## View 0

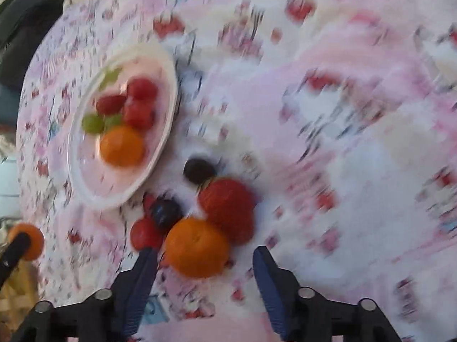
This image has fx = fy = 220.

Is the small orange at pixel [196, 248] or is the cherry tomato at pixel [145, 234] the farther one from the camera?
The cherry tomato
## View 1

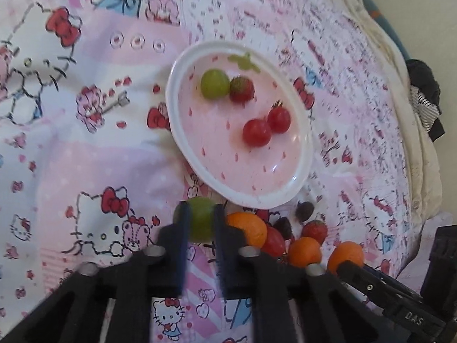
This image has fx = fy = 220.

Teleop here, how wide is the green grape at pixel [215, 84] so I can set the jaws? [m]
Roughly 0.031 m
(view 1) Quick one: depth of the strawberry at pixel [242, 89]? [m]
Roughly 0.227 m
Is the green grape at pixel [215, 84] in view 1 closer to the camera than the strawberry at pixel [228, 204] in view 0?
Nope
